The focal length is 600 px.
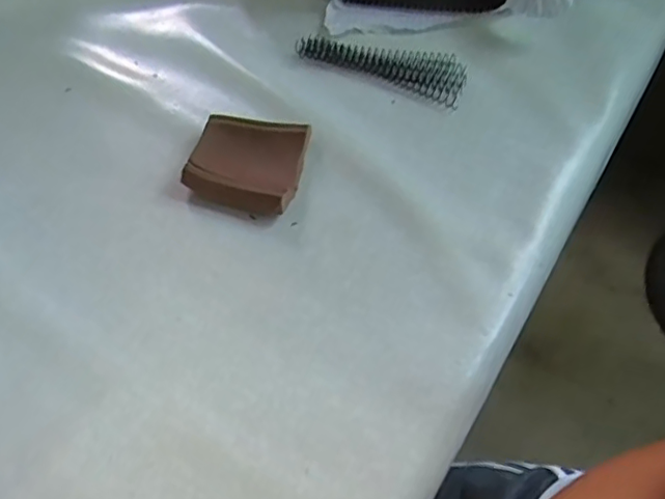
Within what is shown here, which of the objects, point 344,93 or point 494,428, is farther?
point 494,428

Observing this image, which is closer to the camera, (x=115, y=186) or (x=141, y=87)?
(x=115, y=186)

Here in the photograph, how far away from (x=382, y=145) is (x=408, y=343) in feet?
0.593

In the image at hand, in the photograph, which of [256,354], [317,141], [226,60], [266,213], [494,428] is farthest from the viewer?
[494,428]

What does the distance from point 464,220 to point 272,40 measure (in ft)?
0.901

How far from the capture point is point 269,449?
15.03 inches

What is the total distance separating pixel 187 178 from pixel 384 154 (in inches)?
6.47

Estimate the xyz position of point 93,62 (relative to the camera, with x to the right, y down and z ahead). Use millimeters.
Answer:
(-229, -180, 572)

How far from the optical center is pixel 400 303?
432mm

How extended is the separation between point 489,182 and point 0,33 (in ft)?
1.686

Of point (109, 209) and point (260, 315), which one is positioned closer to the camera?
point (260, 315)

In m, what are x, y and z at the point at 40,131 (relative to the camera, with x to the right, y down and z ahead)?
(-0.258, -0.105, 0.527)

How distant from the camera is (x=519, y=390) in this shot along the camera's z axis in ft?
4.338

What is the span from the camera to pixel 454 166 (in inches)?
19.85

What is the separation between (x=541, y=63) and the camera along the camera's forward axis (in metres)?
0.548

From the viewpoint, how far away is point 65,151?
0.516 m

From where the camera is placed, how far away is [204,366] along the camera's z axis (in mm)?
415

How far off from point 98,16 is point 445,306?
0.472m

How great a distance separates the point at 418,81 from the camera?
54.2 cm

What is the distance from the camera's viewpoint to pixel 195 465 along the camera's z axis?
37.8 cm

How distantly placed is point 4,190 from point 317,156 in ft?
0.866

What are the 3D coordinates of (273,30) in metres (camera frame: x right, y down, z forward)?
(-0.059, -0.218, 0.596)

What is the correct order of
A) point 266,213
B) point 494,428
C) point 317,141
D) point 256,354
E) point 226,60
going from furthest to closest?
point 494,428 > point 226,60 > point 317,141 > point 266,213 > point 256,354
